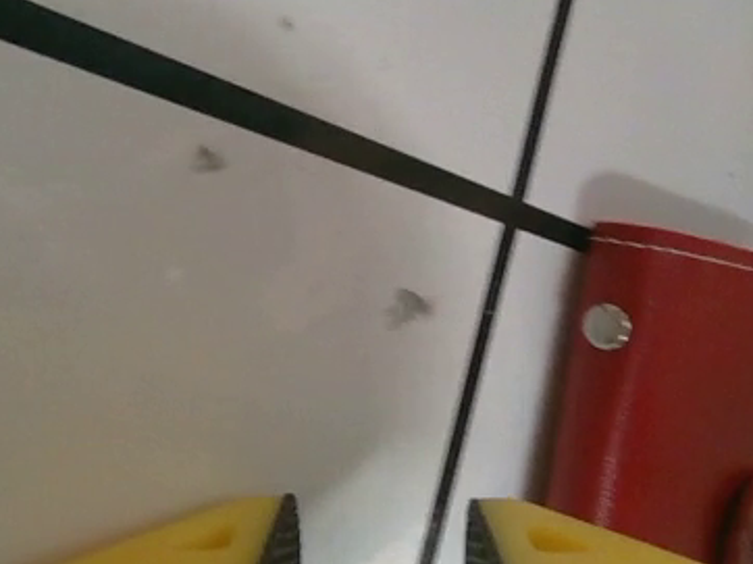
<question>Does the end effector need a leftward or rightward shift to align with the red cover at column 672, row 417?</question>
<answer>right</answer>
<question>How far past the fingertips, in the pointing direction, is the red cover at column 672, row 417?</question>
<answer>3.6 centimetres</answer>
